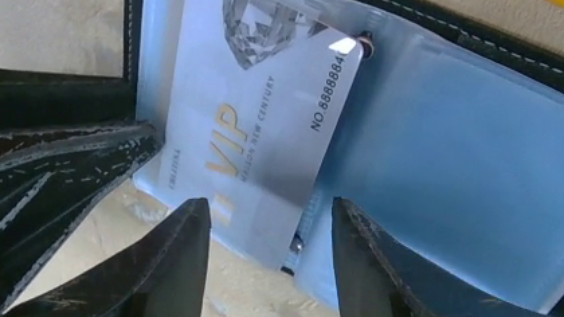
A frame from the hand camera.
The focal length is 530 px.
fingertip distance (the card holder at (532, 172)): 69mm
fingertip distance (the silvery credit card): 37mm
